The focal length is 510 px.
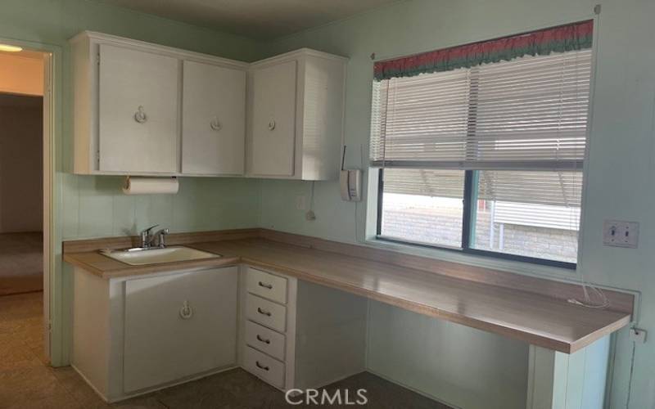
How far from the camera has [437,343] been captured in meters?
2.85

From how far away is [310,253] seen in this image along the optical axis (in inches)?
133

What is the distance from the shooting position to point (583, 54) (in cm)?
228

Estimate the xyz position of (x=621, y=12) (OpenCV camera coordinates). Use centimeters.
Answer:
(123, -81, 213)

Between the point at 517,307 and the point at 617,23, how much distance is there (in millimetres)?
1275

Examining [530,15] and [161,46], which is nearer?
[530,15]

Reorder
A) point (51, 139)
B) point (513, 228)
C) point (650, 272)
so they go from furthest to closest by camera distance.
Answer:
1. point (51, 139)
2. point (513, 228)
3. point (650, 272)

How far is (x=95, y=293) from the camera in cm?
288

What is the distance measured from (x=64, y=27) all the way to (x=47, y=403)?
7.14ft

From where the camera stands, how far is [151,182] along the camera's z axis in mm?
3225

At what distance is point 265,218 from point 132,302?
1.46 metres

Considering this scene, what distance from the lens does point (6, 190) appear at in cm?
920

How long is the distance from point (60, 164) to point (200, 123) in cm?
88

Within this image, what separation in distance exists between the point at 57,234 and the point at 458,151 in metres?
2.45

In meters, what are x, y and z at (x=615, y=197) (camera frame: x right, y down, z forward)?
(1.23, -0.03, 2.18)

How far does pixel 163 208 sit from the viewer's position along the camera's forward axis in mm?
3570

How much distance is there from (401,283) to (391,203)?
78cm

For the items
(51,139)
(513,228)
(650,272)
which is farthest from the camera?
(51,139)

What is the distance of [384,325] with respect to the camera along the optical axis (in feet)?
10.3

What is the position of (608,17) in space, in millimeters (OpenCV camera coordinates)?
(1204, -801, 2176)

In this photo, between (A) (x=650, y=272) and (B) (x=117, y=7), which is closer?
(A) (x=650, y=272)

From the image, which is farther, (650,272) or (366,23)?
(366,23)

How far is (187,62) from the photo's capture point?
3266 millimetres
